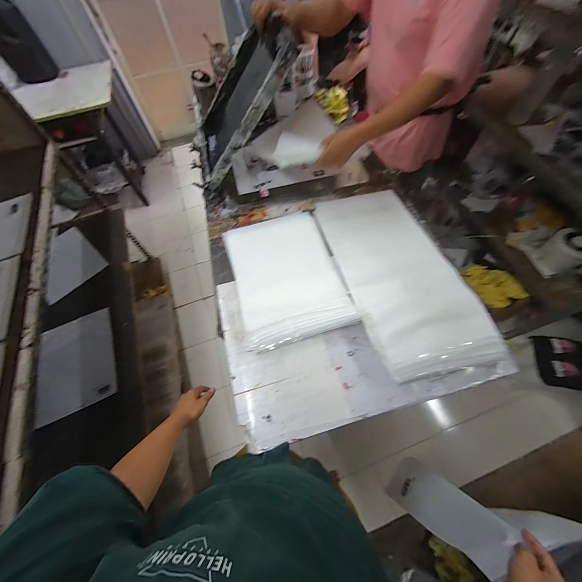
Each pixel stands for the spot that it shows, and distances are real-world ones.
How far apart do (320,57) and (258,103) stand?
4.652ft

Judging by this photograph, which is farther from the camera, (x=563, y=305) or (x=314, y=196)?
(x=563, y=305)

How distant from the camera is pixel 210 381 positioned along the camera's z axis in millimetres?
1457

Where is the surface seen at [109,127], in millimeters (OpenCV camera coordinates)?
(-1164, -1051, 1592)

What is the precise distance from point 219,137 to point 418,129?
747 millimetres

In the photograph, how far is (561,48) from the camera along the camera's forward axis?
0.894 metres

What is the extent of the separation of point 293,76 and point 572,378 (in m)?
1.818

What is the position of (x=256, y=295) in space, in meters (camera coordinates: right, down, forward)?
(-0.102, 0.014, 0.734)

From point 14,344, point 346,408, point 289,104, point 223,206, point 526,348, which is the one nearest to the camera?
point 346,408

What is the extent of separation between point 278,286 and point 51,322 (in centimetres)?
108.4

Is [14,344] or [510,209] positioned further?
[510,209]

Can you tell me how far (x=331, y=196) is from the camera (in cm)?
90.9

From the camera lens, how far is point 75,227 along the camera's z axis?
1.281 metres

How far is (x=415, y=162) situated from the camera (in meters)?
0.993

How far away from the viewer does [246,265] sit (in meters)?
0.785

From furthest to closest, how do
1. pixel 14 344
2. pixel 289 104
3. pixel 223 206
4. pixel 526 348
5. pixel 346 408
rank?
pixel 526 348, pixel 289 104, pixel 223 206, pixel 14 344, pixel 346 408

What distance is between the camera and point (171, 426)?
1.576 ft

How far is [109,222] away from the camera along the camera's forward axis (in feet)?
4.277

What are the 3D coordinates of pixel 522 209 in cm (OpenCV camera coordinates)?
(110.5, -39.1, 118.5)

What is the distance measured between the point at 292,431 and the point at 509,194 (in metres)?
1.440

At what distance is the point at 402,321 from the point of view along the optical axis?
601mm

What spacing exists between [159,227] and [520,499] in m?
2.496

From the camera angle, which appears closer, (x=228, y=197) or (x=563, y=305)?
(x=228, y=197)
